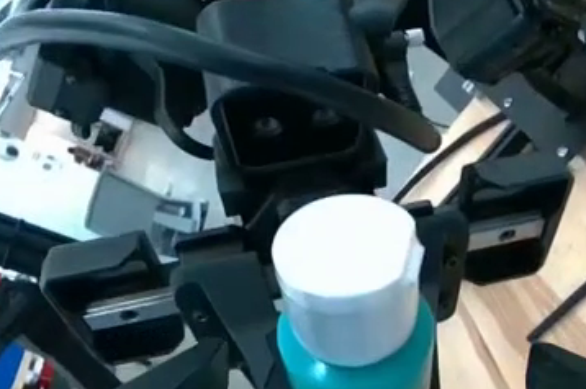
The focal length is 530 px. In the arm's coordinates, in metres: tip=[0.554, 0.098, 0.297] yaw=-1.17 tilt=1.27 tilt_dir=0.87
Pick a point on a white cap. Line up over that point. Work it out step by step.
White cap: pixel (346, 250)
Where the gripper would land: (382, 362)
Gap right in the image ≈ 0.015 m (as if seen from straight overhead; perspective puts the point's pixel left of the landing spot)
Gap up in the image ≈ 0.010 m
Image right, in the arm's axes = (cos(yaw), sin(yaw)) = (cos(-1.17), sin(-1.17)) = (0.390, -0.921)
Image up, in the arm's axes = (-sin(yaw), cos(yaw)) = (0.921, 0.390)
Move = gap right * image right + gap up * image up = 0.015 * (0.390, -0.921) + 0.010 * (0.921, 0.390) = (0.015, -0.010) m
Target = tip + move = (0.554, 0.098) + (0.015, -0.010) = (0.569, 0.088) m
Distance to move = sqrt(0.015^2 + (-0.010)^2) = 0.018 m
Already lined up (within 0.02 m)? 0.018 < 0.02, so yes
